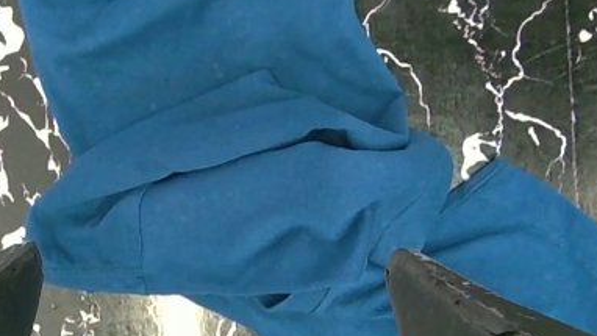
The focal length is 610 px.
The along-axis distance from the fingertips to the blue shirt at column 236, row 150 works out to 0.139 meters.
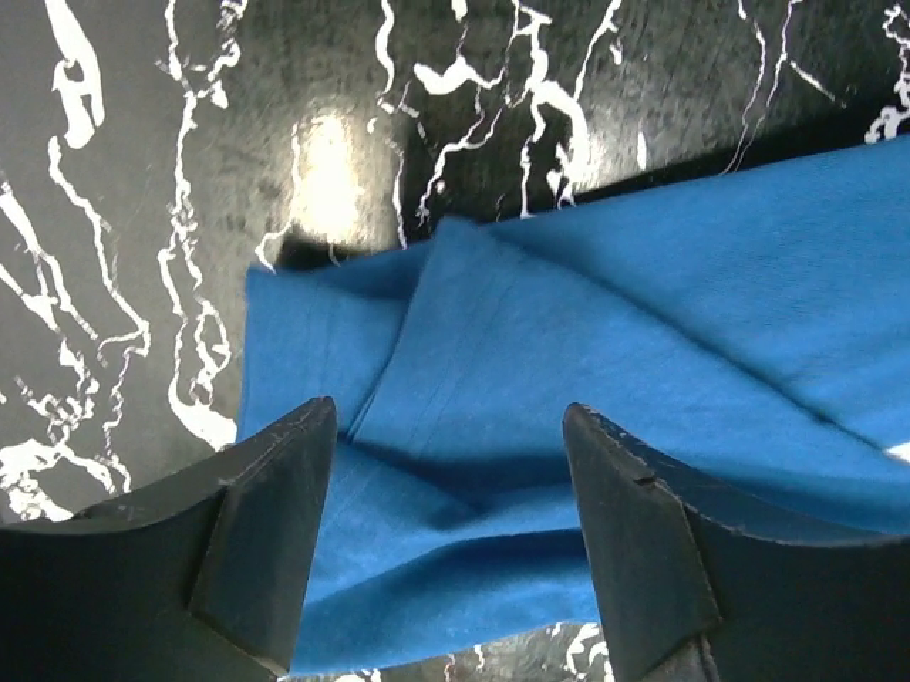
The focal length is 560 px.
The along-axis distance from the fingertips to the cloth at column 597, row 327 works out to 0.039 meters.
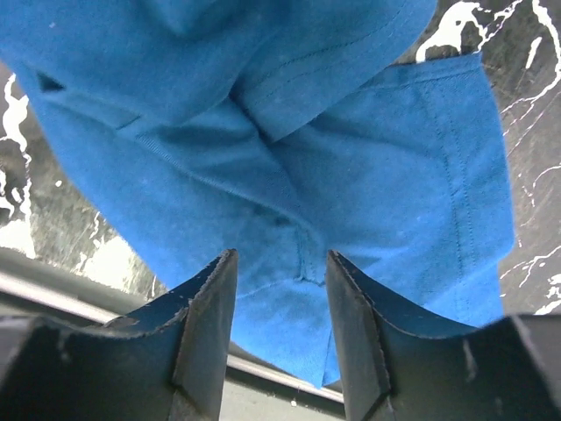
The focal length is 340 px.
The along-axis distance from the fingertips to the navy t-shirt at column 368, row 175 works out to 0.035 meters.
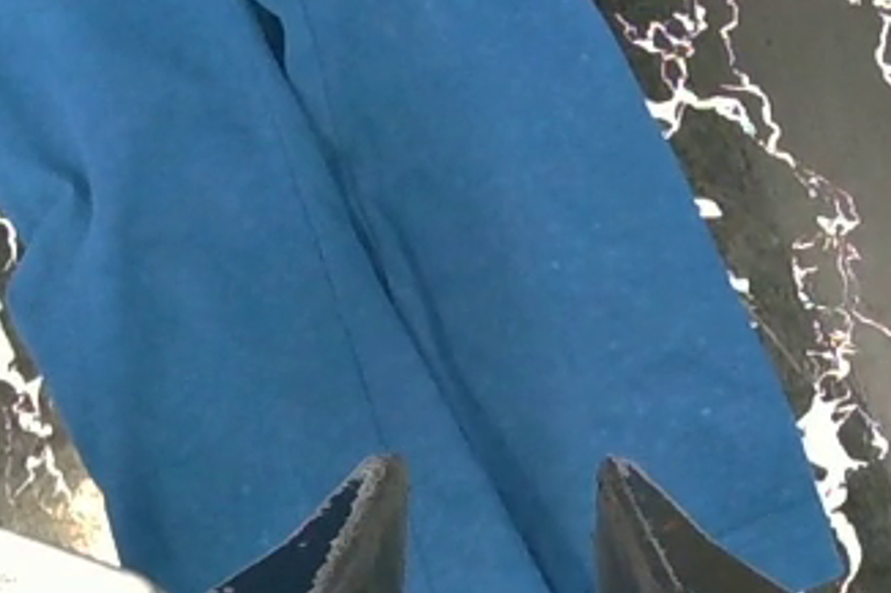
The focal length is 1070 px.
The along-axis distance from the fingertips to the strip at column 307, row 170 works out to 0.166 meters.
